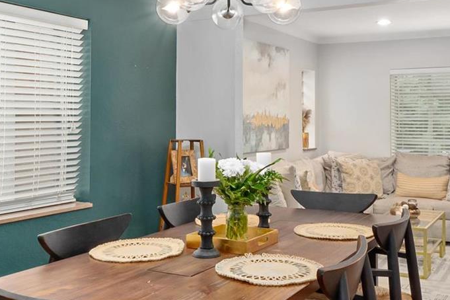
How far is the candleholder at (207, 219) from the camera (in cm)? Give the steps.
Edges: (205, 180), (206, 258)
True span ≈ 29.3 cm
Span in the image = √((206 − 205)² + (258 − 180)²) = 78 px
Focal length ≈ 590 px
Depth = focal length × true span / span in the image = 590 × 29.3 / 78 = 221.6 cm
